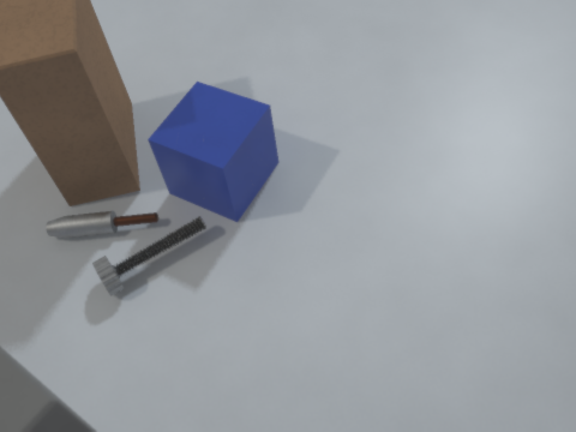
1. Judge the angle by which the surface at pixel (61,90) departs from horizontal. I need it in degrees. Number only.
90
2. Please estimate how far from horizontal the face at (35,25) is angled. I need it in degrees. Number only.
0
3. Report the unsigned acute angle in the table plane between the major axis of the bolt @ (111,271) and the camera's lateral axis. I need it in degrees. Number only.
33
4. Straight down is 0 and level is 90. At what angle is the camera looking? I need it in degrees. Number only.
35
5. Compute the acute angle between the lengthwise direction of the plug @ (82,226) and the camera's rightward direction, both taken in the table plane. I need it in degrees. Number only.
4
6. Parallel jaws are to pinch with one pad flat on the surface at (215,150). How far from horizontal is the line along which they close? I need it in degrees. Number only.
90
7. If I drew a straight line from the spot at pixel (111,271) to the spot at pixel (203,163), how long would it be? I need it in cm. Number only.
5
